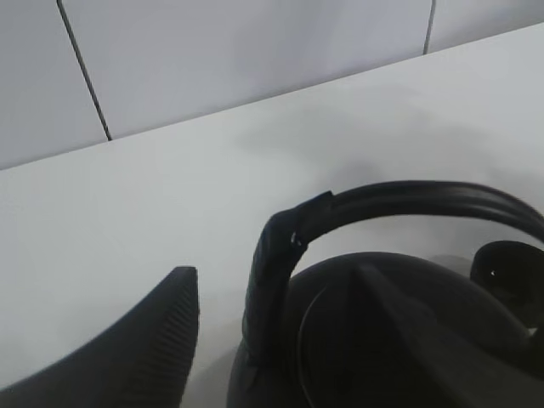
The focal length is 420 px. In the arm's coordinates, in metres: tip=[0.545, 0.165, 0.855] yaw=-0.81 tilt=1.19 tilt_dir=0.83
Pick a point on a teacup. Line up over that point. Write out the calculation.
Teacup: at (514, 268)
Spot straight below the gripper: (287, 374)
Gap right in the image ~ 0.135 m
Gap up in the image ~ 0.088 m
Image right, in the arm's axes = (cos(yaw), sin(yaw)) = (cos(-0.81), sin(-0.81)) = (0.689, -0.724)
Image up, in the arm's axes = (-sin(yaw), cos(yaw)) = (0.724, 0.689)
Move = gap right * image right + gap up * image up = 0.135 * (0.689, -0.724) + 0.088 * (0.724, 0.689) = (0.157, -0.037) m
Goal = tip + move = (0.545, 0.165) + (0.157, -0.037) = (0.702, 0.128) m
Distance to move = sqrt(0.157**2 + (-0.037)**2) = 0.161 m
Lined up before moving (within 0.02 m)? 0.161 >= 0.02, so no
